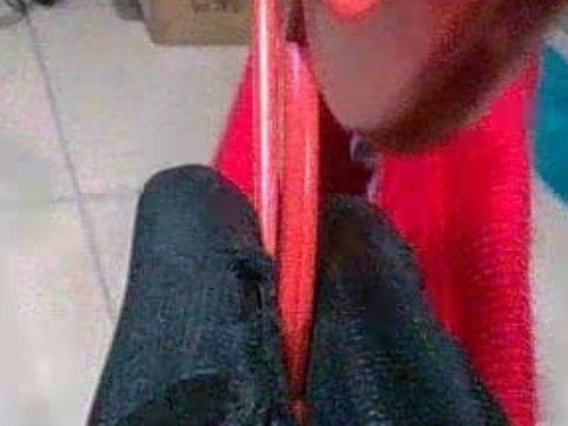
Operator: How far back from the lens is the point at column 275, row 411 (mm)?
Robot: It's about 62 millimetres away.
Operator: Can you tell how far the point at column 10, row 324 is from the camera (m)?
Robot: 0.935 metres.
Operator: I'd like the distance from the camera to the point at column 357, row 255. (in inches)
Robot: That's 3.0 inches.
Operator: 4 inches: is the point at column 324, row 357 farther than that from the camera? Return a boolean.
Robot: False
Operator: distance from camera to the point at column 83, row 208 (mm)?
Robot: Somewhere near 1062 millimetres.
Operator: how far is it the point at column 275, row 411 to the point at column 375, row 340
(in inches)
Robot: Somewhere around 0.4 inches.
